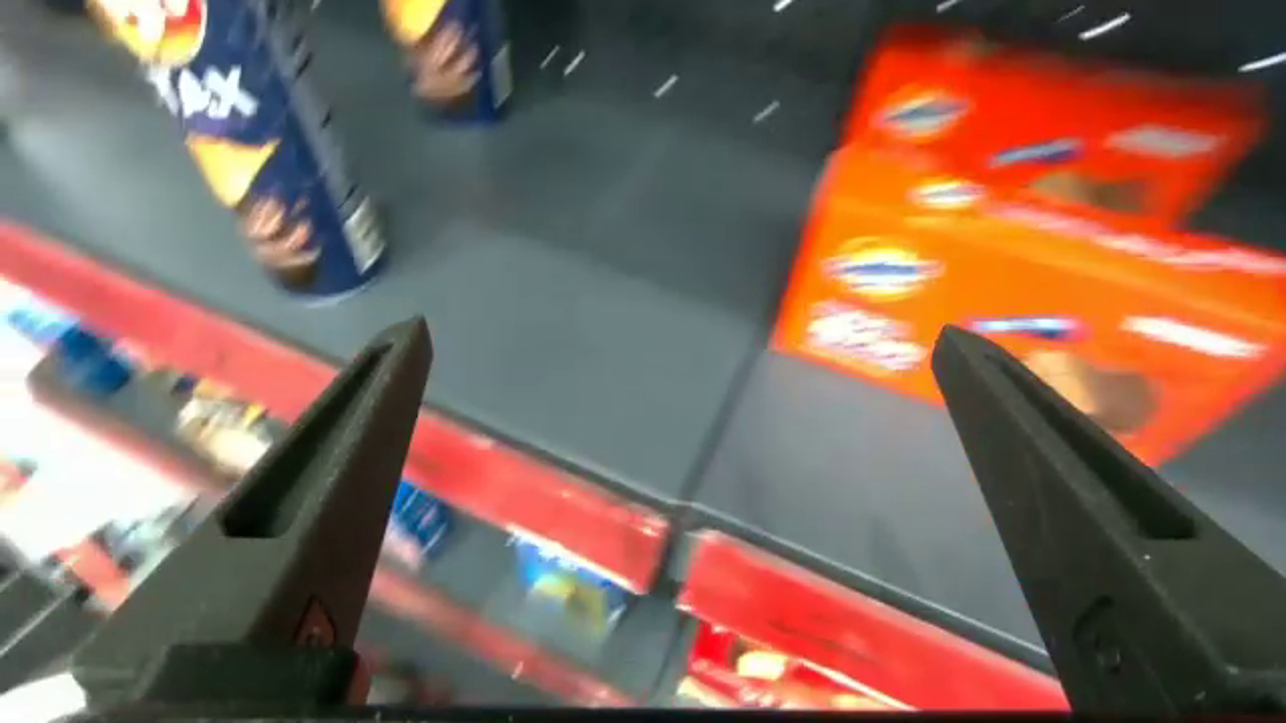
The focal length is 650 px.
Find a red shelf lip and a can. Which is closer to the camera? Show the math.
Red shelf lip: pixel (752, 593), depth ≈ 25.2 cm
Can: pixel (449, 31), depth ≈ 36.3 cm
Compare the depths: 25.2 < 36.3
Closer: red shelf lip
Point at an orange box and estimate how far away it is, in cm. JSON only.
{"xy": [1136, 312], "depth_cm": 21.3}
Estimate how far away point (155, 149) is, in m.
0.404
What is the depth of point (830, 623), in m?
0.245
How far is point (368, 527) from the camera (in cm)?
9.2
